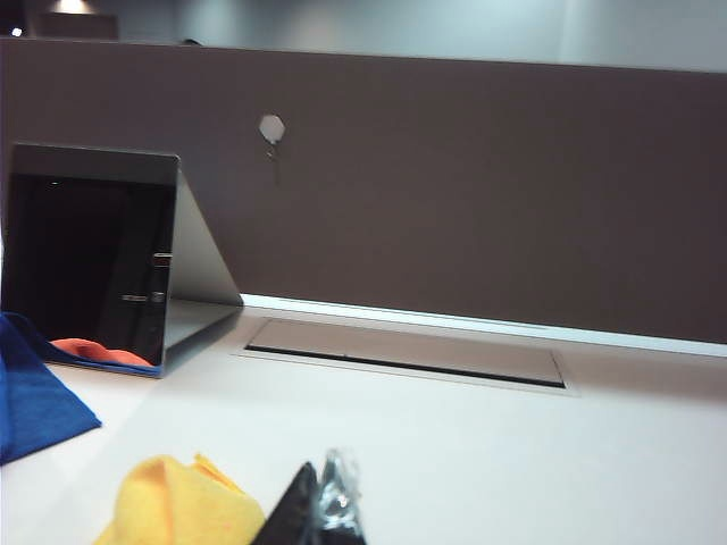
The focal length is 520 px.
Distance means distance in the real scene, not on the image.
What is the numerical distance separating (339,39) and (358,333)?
2.732 metres

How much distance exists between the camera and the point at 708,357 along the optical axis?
66.4 centimetres

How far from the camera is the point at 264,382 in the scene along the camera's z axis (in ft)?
1.777

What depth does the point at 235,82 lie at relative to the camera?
642mm

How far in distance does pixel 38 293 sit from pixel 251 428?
0.956ft

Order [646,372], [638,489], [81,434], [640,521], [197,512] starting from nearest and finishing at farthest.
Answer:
[197,512] < [640,521] < [638,489] < [81,434] < [646,372]

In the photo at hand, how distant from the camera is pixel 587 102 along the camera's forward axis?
59.4cm

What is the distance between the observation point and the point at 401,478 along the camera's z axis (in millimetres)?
411

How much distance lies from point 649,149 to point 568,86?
119mm

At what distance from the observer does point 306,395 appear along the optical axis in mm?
521

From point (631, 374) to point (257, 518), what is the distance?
471 mm

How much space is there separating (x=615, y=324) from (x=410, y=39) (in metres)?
2.645

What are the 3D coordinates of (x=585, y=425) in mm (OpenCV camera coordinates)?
(207, 149, 500)

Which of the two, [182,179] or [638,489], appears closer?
[638,489]

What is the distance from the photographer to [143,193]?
53.7 centimetres

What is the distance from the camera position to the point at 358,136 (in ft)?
2.106

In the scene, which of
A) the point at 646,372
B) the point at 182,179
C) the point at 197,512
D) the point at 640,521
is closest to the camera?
the point at 197,512

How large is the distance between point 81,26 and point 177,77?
328.9 cm

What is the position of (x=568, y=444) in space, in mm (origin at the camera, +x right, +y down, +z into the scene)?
(179, 156, 467)

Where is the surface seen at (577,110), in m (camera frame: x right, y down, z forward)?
(0.239, -0.185, 0.598)

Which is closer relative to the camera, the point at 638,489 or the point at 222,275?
the point at 638,489

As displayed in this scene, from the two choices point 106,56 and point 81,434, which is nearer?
point 81,434

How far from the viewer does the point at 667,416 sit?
0.524 meters
